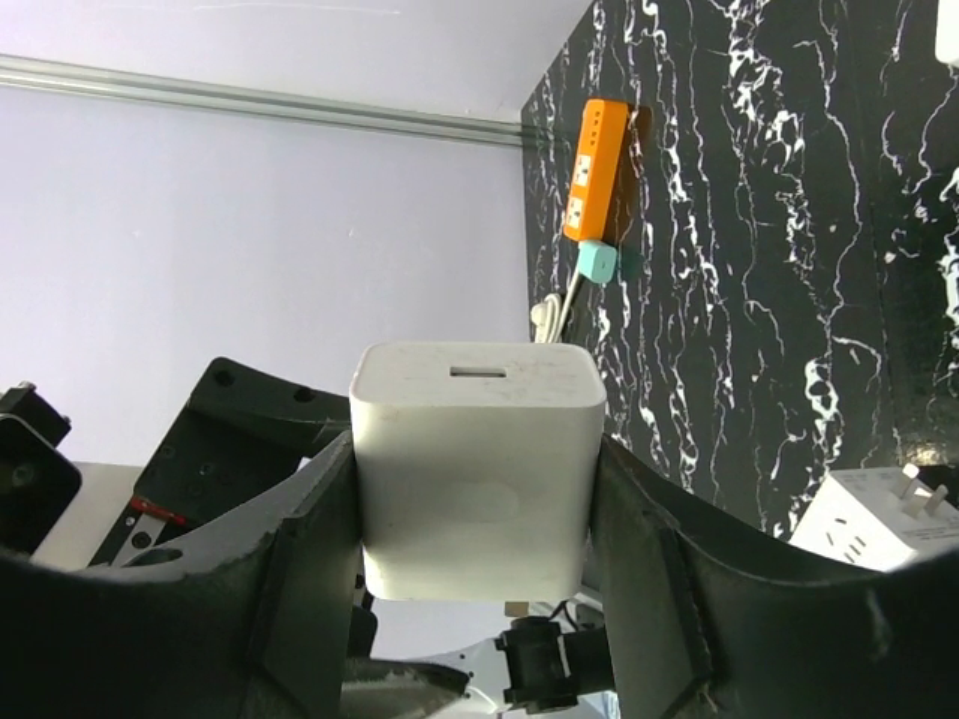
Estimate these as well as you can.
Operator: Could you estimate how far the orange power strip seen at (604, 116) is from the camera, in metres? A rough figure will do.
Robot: 0.65 metres
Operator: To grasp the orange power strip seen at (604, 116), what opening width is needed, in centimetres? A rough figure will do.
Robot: 5 centimetres
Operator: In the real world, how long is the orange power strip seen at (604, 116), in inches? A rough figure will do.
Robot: 6 inches
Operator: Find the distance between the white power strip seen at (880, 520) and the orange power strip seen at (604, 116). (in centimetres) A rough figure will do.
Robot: 50 centimetres
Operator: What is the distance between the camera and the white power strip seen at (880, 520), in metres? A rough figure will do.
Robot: 0.30 metres
